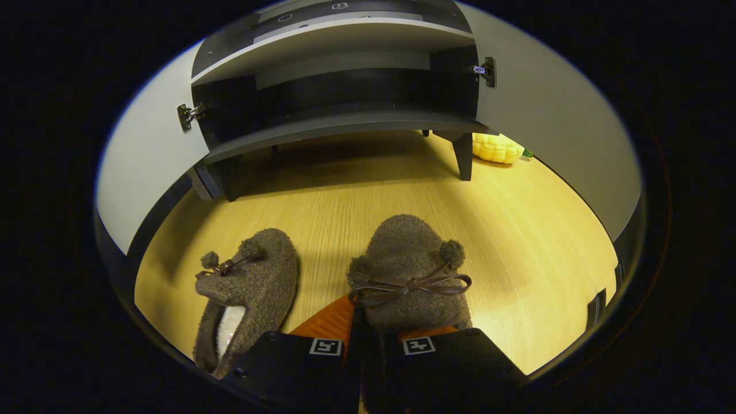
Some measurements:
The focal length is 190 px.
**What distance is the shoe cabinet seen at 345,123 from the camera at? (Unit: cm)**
20.6

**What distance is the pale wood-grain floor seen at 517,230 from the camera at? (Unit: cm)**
20.4

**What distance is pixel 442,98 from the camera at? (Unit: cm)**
30.9

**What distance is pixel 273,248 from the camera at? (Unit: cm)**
16.0

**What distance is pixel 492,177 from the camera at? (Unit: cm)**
30.8

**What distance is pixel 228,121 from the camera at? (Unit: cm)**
25.9

